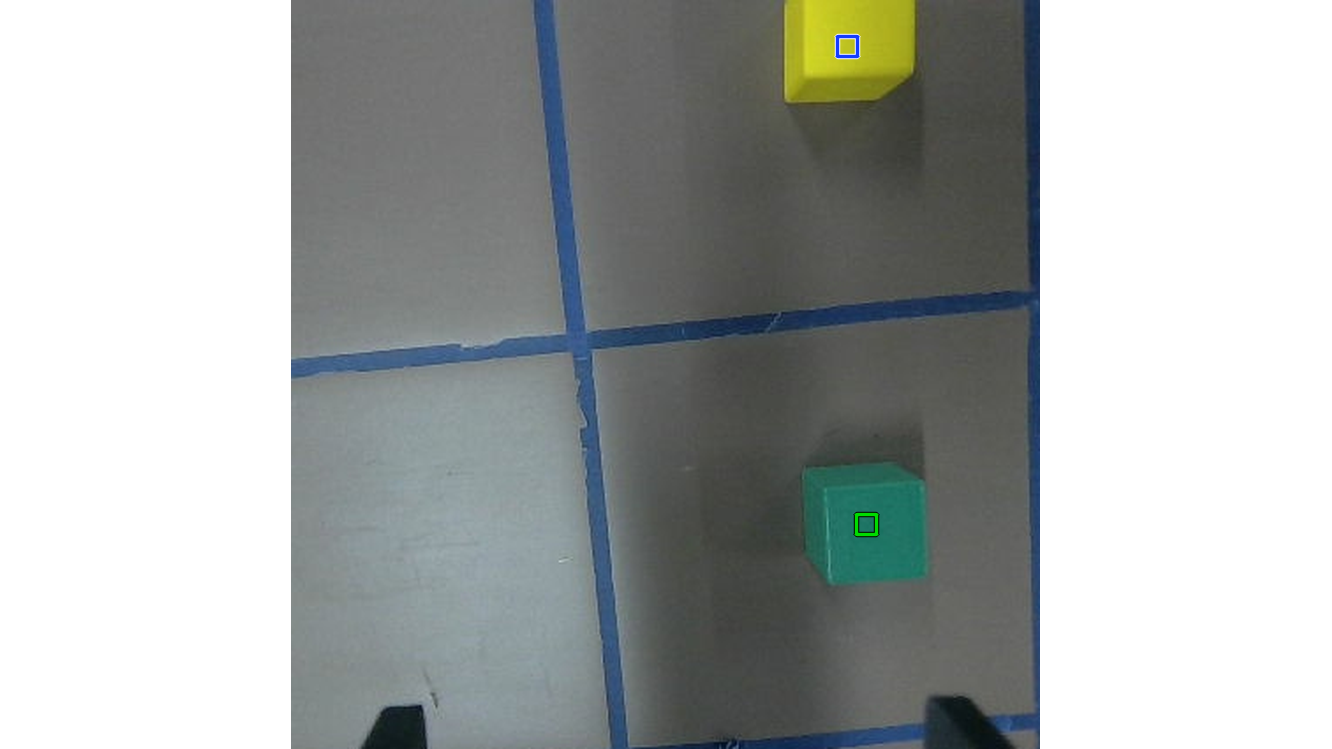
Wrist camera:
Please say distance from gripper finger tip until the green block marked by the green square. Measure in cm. 26.2 centimeters.
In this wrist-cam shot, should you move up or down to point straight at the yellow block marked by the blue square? Up.
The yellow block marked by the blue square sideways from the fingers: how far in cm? 9.3 centimeters to the right.
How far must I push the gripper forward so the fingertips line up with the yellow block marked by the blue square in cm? 22.9 centimeters.
